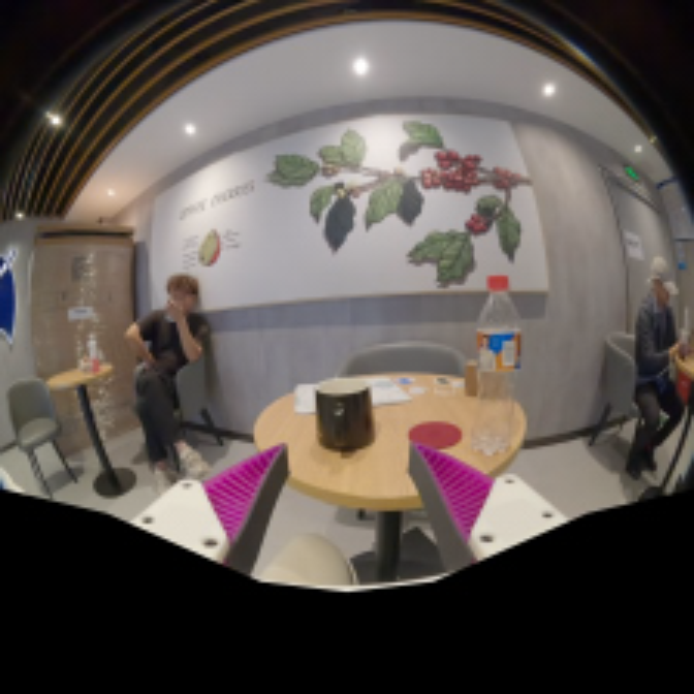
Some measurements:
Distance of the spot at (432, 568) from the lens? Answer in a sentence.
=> The camera is separated from the spot at (432, 568) by 68.0 centimetres.
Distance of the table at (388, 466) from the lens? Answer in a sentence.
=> The camera is separated from the table at (388, 466) by 34.8 centimetres.
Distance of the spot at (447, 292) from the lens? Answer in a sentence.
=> The camera is separated from the spot at (447, 292) by 138.3 centimetres.
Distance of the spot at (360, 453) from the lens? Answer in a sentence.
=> The camera is separated from the spot at (360, 453) by 38.8 centimetres.
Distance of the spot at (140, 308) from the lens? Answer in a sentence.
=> The camera is separated from the spot at (140, 308) by 200.6 centimetres.
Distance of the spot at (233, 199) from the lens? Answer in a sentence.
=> The camera is separated from the spot at (233, 199) by 156.5 centimetres.
